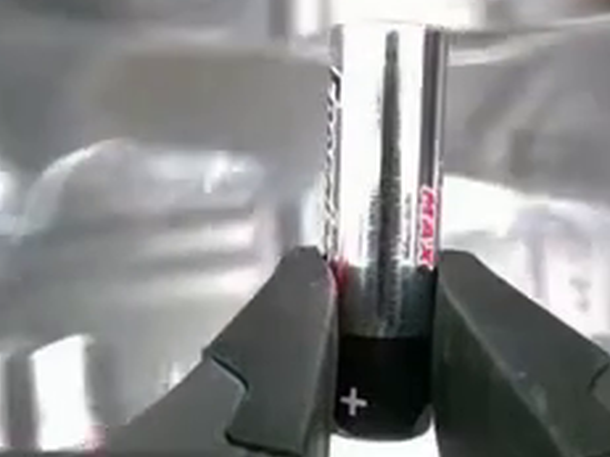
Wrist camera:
> How long do you think the silver battery @ 381,167 is, in cm? Answer in JSON.
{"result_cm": 5.0}
> 3 cm wide hole, the silver battery @ 381,167 pass or not
Answer in JSON.
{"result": true}
> Please determine how far apart the plus @ 381,365 and the silver battery @ 381,167 are. (Unit: cm) Answer in JSON.
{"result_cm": 2.3}
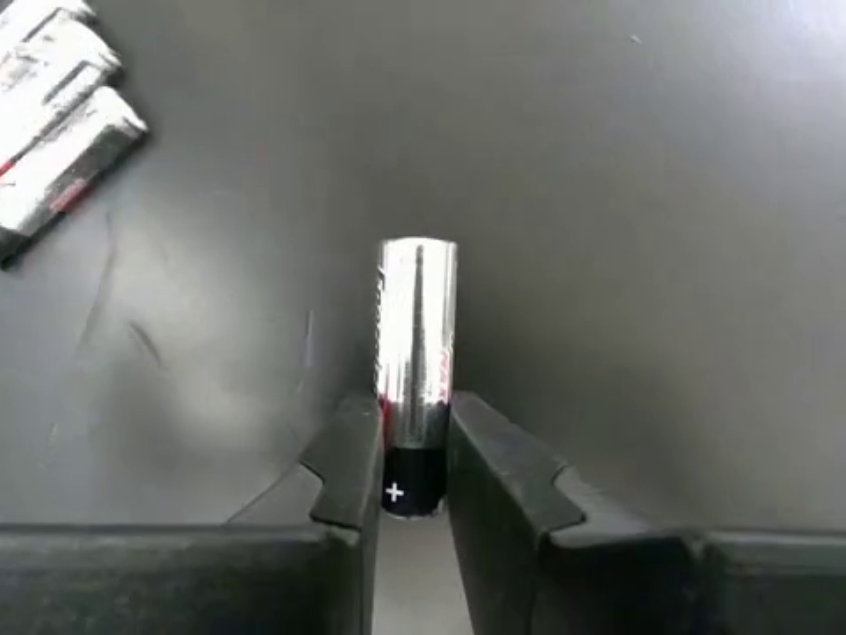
> How long do you think the single silver battery @ 416,355 is, in cm? Answer in JSON.
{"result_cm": 4.8}
